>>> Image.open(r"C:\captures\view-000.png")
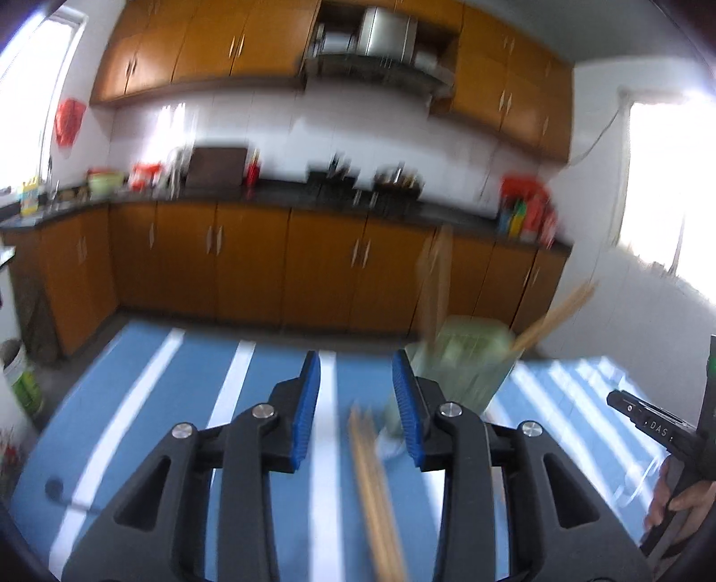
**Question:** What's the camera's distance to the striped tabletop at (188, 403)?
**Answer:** around 29 cm

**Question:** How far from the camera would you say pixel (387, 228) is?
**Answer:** around 136 cm

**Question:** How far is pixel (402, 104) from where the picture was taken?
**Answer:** around 158 cm

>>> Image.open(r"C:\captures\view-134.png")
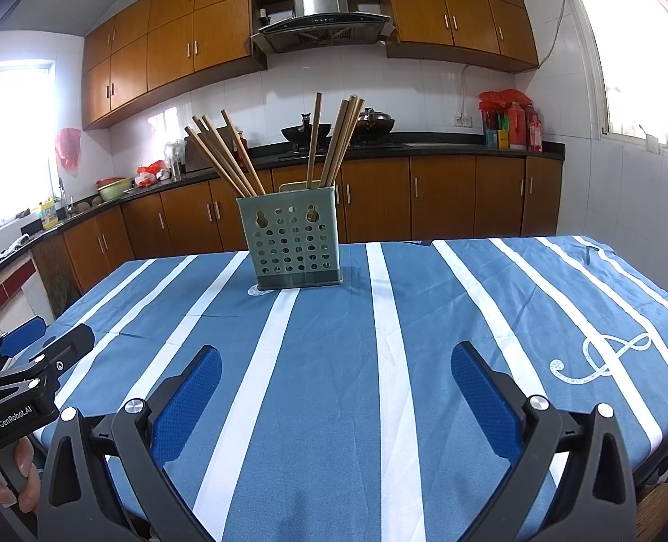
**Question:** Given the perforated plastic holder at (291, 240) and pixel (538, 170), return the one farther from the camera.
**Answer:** pixel (538, 170)

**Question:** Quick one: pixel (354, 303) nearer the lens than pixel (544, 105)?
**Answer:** yes

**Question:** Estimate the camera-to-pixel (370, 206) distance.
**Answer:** around 149 cm

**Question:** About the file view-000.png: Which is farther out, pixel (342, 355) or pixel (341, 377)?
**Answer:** pixel (342, 355)

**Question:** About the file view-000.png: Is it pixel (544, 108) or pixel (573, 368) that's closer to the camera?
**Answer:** pixel (573, 368)

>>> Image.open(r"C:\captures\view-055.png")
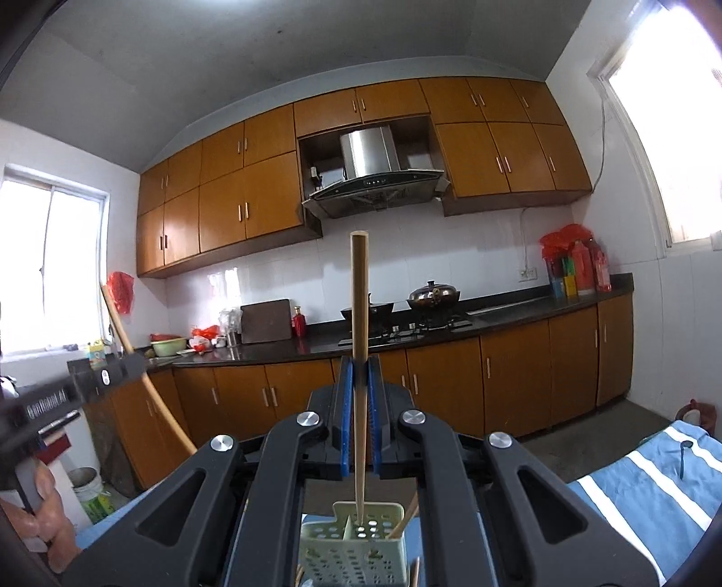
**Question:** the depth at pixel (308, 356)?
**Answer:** around 138 cm

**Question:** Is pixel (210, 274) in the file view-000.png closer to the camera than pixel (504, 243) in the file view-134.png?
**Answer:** no

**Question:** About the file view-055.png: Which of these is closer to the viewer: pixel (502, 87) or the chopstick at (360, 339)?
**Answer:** the chopstick at (360, 339)

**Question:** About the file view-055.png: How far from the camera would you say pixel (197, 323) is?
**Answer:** around 211 cm

